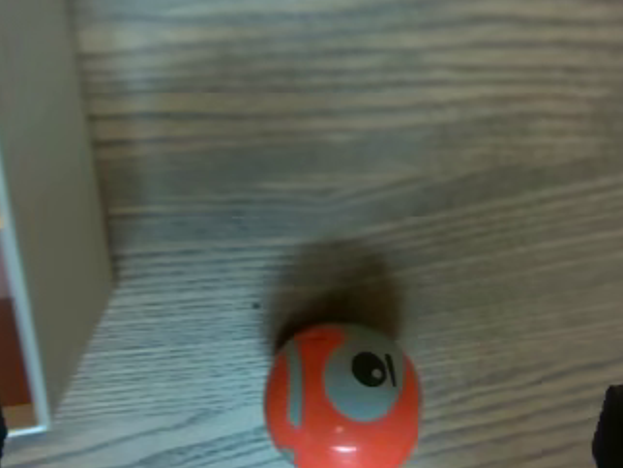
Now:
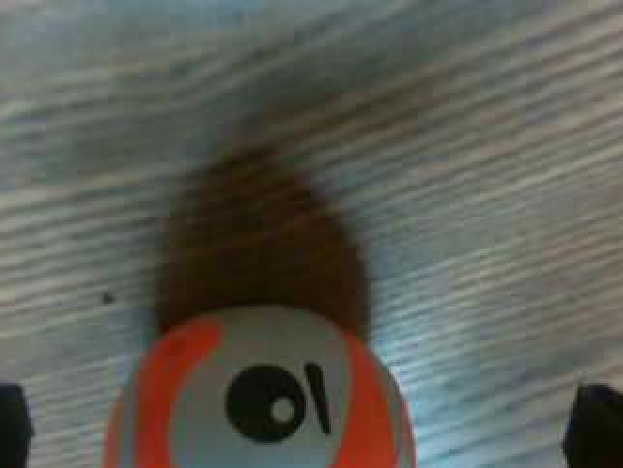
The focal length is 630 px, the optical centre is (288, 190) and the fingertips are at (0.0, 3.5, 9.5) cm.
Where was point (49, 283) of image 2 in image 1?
[224, 292]
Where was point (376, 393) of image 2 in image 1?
[412, 373]
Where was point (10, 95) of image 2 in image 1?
[231, 189]
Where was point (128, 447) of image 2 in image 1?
[297, 381]
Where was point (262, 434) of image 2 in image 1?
[368, 382]
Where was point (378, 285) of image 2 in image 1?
[404, 321]
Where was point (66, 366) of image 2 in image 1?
[220, 340]
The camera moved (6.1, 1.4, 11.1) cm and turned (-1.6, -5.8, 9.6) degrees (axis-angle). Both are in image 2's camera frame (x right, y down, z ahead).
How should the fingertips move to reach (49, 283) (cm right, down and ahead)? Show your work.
Same point in image 1: (224, 292)
Lens distortion: small
Corrected for the turn = (224, 292) rotated by (1.6, 5.8, -9.6) degrees = (304, 278)
Shift in x = 304 - 49 = 255 px
Pixels from centre = 304 - 288 = 16 px
Depth = (focal length × move right - pixels from centre × move ahead) / shift = (630 × 6.1 - 16 × 11.1) / 255 = (3843 - 177.6) / 255 = 3665.4 / 255 = 14.4 cm
Right of the camera = (x - centre x) × depth / focal length = (49 - 288) × 14.4 / 630 = -5.5 cm
Down from the camera = (y - centre y) × depth / focal length = (283 - 190) × 14.4 / 630 = 2.1 cm
Offset = (right, down, depth) - fingertips = (-5.5, 2.1, 14.4) - (0.0, 3.5, 9.5) = (-5.5, -1.4, 4.9) cm
If I closed now, would that point be between the fingertips? no
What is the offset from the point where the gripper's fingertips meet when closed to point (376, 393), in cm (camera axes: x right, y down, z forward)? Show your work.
Same point in image 1: (412, 373)
Lens distortion: small
Corrected for the turn = (412, 373) rotated by (1.6, 5.8, -9.6) degrees = (507, 330)
Shift in x = 507 - 376 = 131 px
Pixels from centre = 507 - 288 = 219 px
Depth = (focal length × move right - pixels from centre × move ahead) / shift = (630 × 6.1 - 219 × 11.1) / 131 = (3843 - 2430.9) / 131 = 1412.1 / 131 = 10.8 cm
Right of the camera = (x - centre x) × depth / focal length = (376 - 288) × 10.8 / 630 = 1.5 cm
Down from the camera = (y - centre y) × depth / focal length = (393 - 190) × 10.8 / 630 = 3.5 cm
Offset = (right, down, depth) - fingertips = (1.5, 3.5, 10.8) - (0.0, 3.5, 9.5) = (1.5, 0.0, 1.3) cm
If I closed now, would that point be between the fingertips? maybe
